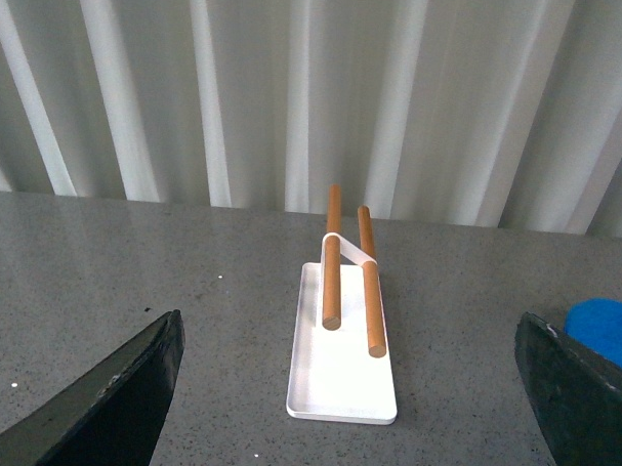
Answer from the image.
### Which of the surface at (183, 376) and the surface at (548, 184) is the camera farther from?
the surface at (548, 184)

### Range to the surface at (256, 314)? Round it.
50 centimetres

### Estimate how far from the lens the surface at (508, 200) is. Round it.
74 centimetres

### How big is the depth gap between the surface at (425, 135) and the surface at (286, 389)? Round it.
25 centimetres

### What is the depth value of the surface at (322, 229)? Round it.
69 centimetres

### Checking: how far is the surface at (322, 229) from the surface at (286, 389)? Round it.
33 centimetres

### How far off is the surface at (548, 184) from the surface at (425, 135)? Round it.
24 centimetres

